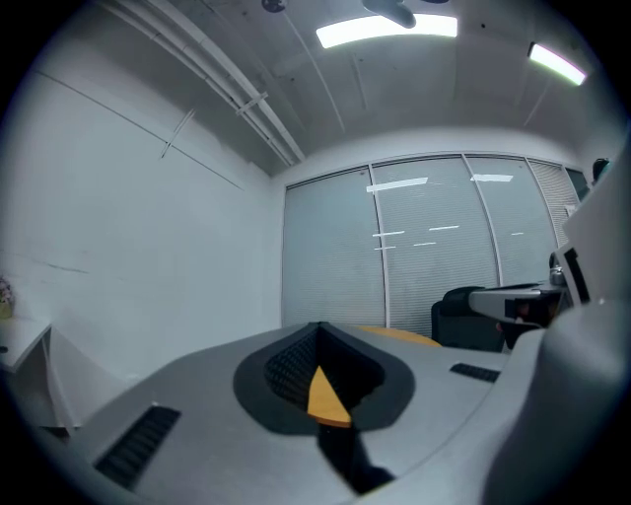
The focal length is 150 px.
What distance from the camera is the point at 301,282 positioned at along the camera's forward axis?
1.405m

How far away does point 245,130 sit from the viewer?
1.353m

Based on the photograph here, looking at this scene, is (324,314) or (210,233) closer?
(210,233)

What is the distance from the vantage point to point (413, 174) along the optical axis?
1194mm

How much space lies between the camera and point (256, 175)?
1.534 meters

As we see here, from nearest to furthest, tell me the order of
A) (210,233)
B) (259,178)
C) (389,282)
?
(210,233) < (389,282) < (259,178)

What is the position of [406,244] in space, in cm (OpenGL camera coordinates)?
(75.1, 6.5, -113.3)

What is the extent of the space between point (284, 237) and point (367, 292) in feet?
3.244

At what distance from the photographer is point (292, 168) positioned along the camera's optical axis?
5.525 feet

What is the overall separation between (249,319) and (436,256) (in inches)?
67.29

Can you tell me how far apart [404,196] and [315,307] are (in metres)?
1.299

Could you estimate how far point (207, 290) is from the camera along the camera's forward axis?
3.031 feet

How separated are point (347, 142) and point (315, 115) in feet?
2.562

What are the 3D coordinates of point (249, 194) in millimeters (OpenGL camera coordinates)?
(-698, 597, -1421)

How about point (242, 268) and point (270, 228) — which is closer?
point (242, 268)

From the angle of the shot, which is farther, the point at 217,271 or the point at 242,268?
the point at 242,268

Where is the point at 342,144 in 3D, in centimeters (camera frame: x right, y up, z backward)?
(30.1, 125.8, -150.5)

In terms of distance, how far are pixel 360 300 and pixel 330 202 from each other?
96.6 cm

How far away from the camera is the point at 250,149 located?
4.752ft

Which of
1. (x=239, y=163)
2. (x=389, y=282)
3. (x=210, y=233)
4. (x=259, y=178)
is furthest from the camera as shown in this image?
(x=259, y=178)

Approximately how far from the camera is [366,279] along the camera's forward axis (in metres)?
1.208

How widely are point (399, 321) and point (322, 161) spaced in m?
1.777

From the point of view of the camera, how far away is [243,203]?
132.9 cm
